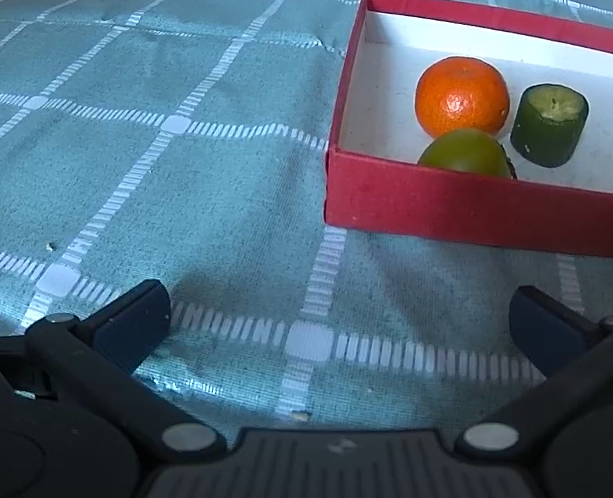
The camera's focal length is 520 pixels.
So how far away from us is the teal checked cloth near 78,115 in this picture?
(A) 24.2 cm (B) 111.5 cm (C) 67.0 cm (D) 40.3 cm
A
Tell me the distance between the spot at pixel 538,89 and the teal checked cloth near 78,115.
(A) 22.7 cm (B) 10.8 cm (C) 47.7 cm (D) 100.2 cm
A
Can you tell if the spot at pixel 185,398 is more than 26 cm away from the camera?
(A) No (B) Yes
A
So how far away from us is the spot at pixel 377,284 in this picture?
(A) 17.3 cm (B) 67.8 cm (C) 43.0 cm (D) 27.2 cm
A
